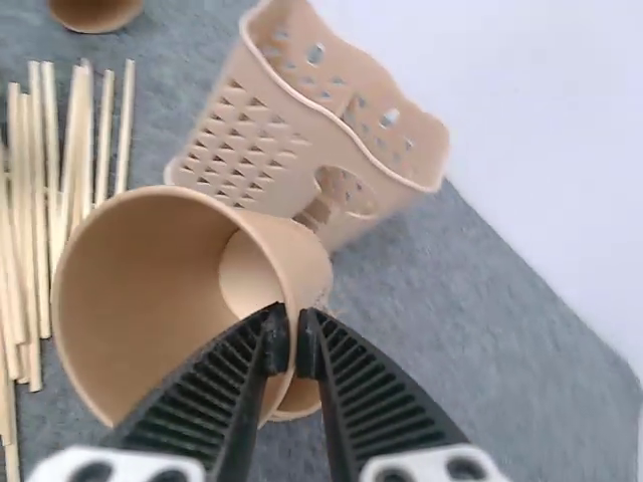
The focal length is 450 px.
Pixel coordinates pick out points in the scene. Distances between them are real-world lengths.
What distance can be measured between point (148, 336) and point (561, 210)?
1.657ft

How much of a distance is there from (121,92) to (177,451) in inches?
13.93

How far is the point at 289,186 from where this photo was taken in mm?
303

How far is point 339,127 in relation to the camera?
25.2 centimetres

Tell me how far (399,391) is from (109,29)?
405 millimetres

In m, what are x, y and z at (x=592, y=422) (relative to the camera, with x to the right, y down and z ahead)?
(0.308, 0.213, 0.536)

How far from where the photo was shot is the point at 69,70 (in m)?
0.347

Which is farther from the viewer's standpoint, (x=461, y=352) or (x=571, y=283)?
(x=571, y=283)

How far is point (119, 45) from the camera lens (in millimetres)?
382

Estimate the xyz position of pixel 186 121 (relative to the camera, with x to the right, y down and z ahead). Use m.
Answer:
(-0.124, -0.103, 0.389)

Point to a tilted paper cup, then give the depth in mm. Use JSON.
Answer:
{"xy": [152, 291], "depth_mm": 179}

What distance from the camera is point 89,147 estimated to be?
0.324 metres

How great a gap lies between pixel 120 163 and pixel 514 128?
0.399 meters

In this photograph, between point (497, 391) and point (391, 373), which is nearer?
point (391, 373)

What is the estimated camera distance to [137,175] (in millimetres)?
343

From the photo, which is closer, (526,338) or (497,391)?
(497,391)

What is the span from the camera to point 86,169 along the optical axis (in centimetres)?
31.4

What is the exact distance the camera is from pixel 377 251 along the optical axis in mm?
452
